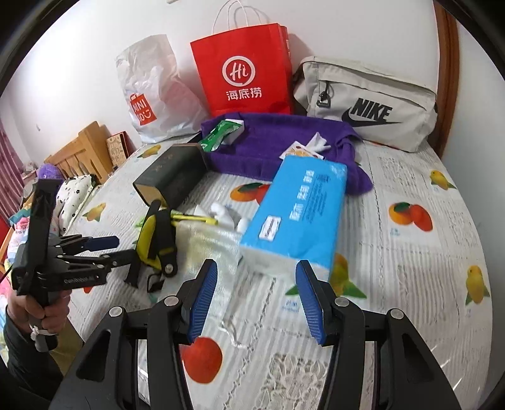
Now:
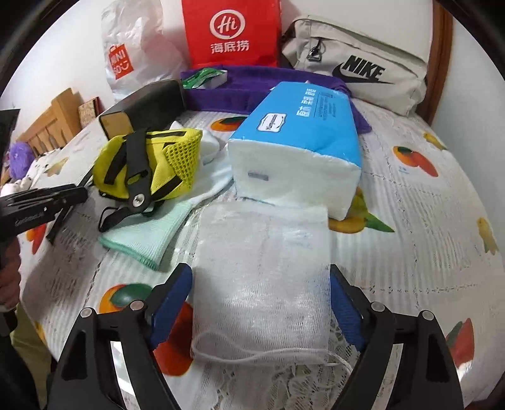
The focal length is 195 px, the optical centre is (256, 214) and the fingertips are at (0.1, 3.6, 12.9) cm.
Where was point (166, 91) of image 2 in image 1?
[188, 160]
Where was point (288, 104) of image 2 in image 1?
[285, 201]
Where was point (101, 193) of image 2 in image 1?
[144, 263]
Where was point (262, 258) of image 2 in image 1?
[263, 317]
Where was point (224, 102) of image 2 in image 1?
[241, 168]
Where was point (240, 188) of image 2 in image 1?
[250, 265]
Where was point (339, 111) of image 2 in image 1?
[328, 204]
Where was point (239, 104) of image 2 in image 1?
[254, 171]
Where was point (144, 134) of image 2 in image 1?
[172, 217]
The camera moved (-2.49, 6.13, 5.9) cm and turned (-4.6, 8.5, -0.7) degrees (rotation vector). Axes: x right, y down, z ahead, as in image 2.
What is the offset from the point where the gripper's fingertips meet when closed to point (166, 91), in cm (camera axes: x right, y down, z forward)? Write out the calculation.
Same point in image 1: (188, 160)
Lens distortion: too large to triangulate
Depth by eye ≈ 21.5 cm
Right of the camera ≈ -12.9 cm
Down from the camera ≈ -17.6 cm
Offset = (right, down, depth) − fingertips = (-12.9, -17.6, 21.5) − (0.1, 3.6, 12.9) = (-13.0, -21.2, 8.6) cm
If I closed now, would that point be between the fingertips? no
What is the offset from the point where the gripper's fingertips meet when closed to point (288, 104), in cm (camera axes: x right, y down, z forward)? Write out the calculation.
Same point in image 1: (285, 201)
Lens distortion: too large to triangulate
Depth by eye ≈ 14.1 cm
Right of the camera ≈ 2.7 cm
Down from the camera ≈ -9.1 cm
Offset = (right, down, depth) − fingertips = (2.7, -9.1, 14.1) − (0.1, 3.6, 12.9) = (2.6, -12.7, 1.2) cm
If I closed now, would that point be between the fingertips? no
